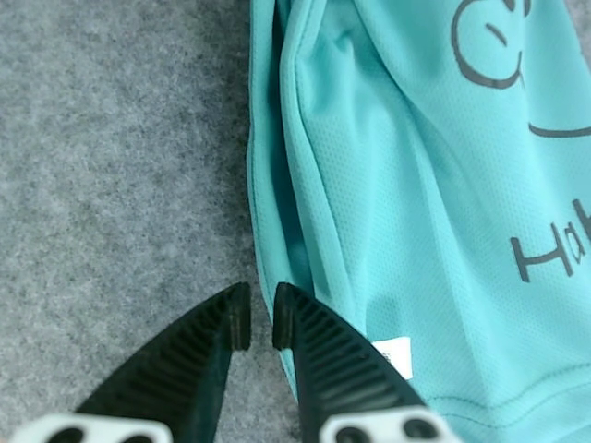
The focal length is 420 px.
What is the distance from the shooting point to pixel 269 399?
15.6cm

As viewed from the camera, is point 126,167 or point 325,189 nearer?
point 325,189

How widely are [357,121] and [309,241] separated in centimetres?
4.0

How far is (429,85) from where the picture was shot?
132 mm

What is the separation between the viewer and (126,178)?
0.507 feet

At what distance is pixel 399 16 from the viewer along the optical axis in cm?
13.3

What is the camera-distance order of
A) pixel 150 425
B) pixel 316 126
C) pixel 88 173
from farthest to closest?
1. pixel 88 173
2. pixel 316 126
3. pixel 150 425

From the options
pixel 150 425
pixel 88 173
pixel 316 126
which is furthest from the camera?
pixel 88 173

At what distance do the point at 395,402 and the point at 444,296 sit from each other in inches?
2.56

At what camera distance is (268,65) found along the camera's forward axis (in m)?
0.134

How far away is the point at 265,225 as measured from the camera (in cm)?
13.5

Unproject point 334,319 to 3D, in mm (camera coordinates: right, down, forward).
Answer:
(12, 26, 106)

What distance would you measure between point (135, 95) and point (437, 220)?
116 millimetres

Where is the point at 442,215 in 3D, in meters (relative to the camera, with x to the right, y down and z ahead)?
(0.051, 0.000, 0.139)

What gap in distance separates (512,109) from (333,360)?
0.097m

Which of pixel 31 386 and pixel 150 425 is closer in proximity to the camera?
pixel 150 425

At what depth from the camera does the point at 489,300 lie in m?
0.142

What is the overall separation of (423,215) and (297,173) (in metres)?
0.045

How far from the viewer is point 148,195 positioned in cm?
15.5

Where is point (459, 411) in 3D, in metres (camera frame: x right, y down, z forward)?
(0.059, 0.067, 0.145)

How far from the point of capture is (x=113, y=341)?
155mm

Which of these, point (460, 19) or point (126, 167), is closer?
point (460, 19)

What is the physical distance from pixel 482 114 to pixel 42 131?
15.2 cm
